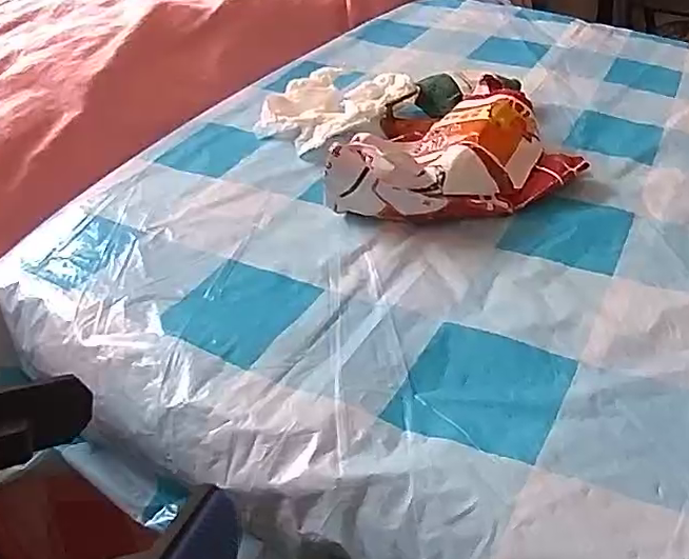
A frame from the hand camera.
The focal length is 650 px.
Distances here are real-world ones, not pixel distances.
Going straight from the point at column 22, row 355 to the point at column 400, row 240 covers 19.6 centimeters.
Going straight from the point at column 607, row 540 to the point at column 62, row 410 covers 15.2 centimeters.
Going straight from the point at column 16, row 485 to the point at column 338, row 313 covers 20.8 centimeters.
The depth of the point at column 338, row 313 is 26.0 centimeters.
